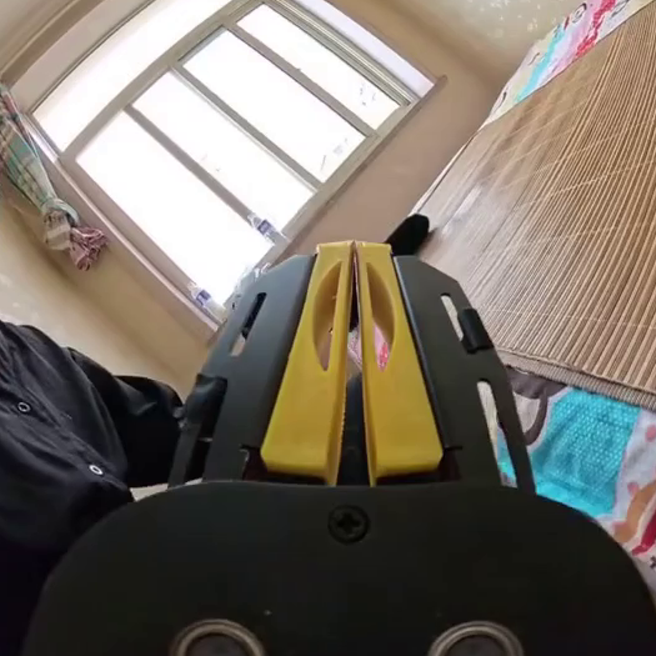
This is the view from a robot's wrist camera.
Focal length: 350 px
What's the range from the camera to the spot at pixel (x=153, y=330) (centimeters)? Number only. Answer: 155.0
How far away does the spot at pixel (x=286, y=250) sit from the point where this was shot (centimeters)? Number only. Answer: 160.5
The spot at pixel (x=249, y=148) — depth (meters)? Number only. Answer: 1.652
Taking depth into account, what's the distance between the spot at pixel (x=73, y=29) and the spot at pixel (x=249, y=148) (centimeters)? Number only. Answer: 141.4
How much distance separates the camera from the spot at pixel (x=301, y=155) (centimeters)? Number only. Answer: 167.7
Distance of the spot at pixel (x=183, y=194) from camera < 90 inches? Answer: Yes
